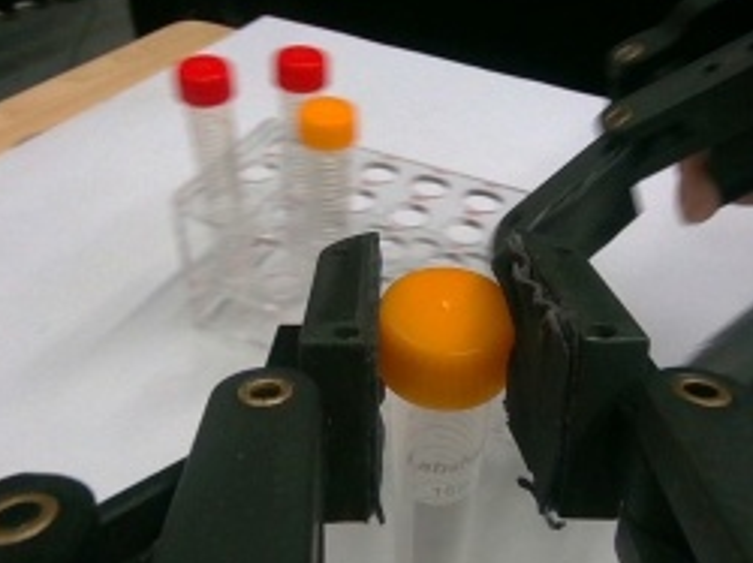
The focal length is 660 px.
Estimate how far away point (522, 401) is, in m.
0.09
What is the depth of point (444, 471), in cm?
10.5
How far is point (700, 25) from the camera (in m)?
0.16
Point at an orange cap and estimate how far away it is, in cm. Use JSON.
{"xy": [326, 112], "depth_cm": 22.4}
